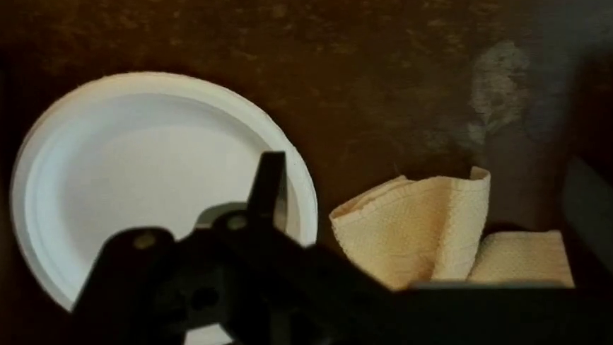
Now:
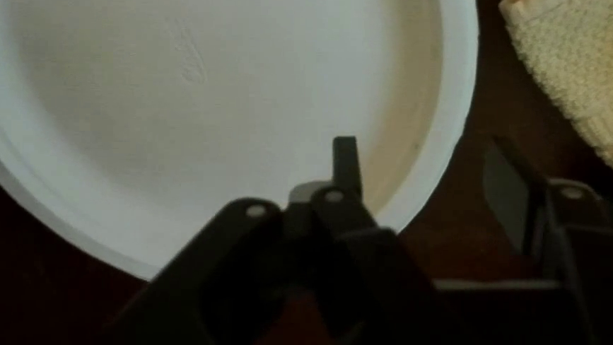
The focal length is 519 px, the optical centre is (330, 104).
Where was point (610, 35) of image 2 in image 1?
[377, 235]
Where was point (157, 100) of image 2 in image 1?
hidden
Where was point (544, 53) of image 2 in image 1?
[347, 241]
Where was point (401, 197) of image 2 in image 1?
hidden
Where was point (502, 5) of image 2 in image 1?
[330, 217]
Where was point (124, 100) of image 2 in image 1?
hidden
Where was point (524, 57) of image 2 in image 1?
[338, 241]
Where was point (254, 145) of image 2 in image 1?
hidden
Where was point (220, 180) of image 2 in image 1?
hidden
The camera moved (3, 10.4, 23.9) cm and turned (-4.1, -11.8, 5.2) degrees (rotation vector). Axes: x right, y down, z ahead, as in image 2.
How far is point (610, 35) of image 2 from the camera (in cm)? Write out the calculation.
Same point in image 1: (377, 235)
Lens distortion: small
Without the rotation = (377, 235) rotated by (4.1, 11.8, -5.2) degrees = (497, 191)
Parallax in y = 191 - 35 = 156 px
Pixels from centre = 191 - 104 = 87 px
Depth = (focal length * move down - pixels from centre * move ahead) / parallax = (519 * 10.4 - 87 * 23.9) / 156 = (5397.6 - 2079.3) / 156 = 3318.3 / 156 = 21.3 cm
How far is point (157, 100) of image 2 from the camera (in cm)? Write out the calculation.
Same point in image 1: hidden, so can't triangulate
Depth ~ 25.8 cm
